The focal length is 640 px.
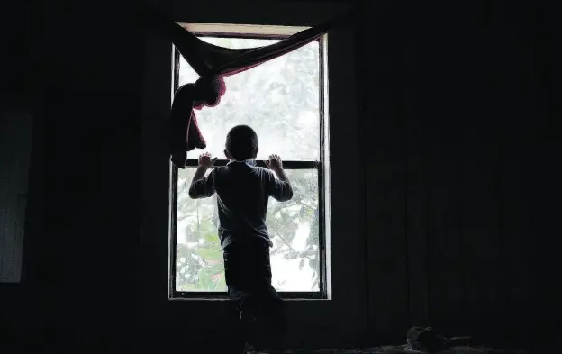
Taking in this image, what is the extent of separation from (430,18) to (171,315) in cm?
225

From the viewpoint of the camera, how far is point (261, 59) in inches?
139

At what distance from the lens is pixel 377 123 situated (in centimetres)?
364

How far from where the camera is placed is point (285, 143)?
3.63 metres

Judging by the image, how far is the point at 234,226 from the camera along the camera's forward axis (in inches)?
134

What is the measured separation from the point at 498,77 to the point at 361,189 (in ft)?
3.52

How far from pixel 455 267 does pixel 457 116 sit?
87 centimetres

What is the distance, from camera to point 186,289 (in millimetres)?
3490

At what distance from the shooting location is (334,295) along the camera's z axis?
3454mm

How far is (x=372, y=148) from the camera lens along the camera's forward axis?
3607 millimetres

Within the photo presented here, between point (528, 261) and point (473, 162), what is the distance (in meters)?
0.64

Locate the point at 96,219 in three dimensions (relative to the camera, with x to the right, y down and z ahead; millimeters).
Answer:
(-988, 227, 3417)

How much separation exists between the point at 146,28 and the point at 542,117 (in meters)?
2.35

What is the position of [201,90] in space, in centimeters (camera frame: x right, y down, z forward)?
(-43, -47, 346)

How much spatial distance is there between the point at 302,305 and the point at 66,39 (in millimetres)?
1961

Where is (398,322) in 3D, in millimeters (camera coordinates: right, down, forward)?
(641, 795, 3489)

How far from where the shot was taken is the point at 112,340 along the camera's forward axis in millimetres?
3324

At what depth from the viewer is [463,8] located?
3.78m
